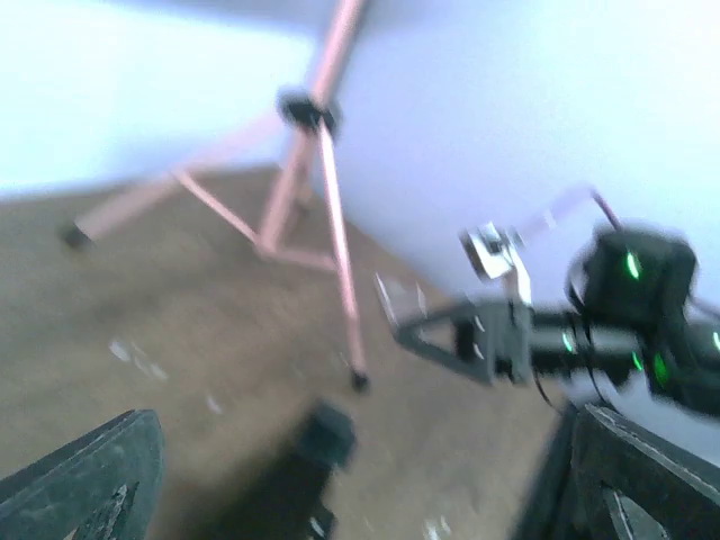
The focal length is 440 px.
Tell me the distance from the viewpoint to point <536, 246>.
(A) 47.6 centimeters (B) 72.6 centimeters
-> (B) 72.6 centimeters
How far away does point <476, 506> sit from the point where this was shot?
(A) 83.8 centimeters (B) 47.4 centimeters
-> (B) 47.4 centimeters
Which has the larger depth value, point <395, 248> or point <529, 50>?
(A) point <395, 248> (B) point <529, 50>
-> (A) point <395, 248>
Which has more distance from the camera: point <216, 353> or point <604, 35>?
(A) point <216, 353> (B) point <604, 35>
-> (B) point <604, 35>
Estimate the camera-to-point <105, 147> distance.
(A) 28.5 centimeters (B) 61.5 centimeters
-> (B) 61.5 centimeters
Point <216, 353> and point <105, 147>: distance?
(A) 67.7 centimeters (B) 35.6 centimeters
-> (B) 35.6 centimeters
